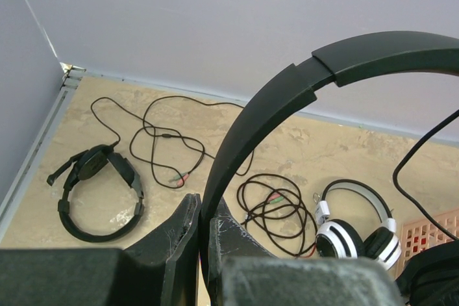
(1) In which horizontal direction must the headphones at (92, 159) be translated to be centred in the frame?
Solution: right
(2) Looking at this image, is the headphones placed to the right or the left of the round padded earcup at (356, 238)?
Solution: left
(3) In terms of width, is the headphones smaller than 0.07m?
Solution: no
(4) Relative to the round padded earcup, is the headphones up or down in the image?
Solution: up
